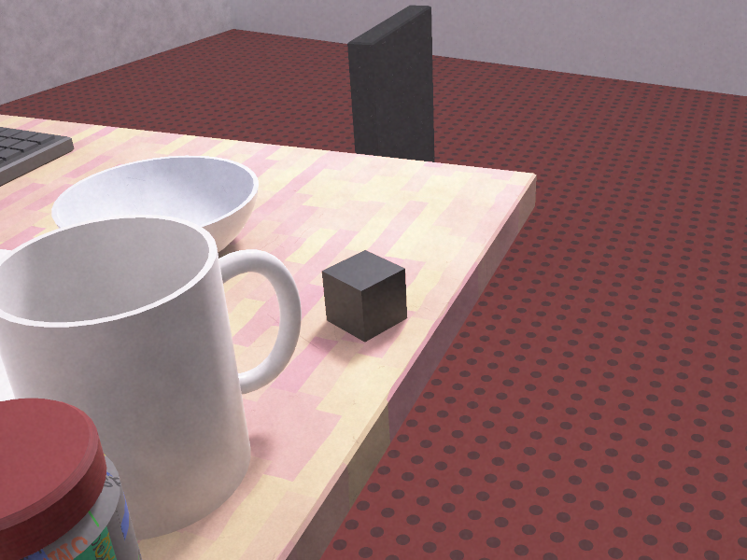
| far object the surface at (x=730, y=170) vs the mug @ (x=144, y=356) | The surface at (x=730, y=170) |
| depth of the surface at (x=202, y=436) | 332 millimeters |
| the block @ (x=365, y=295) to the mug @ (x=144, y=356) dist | 161 millimeters |
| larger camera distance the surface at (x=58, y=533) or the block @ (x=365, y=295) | The block @ (x=365, y=295) |
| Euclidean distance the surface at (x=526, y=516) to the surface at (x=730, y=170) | 1666 millimeters |
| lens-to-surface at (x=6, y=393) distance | 414 millimeters |
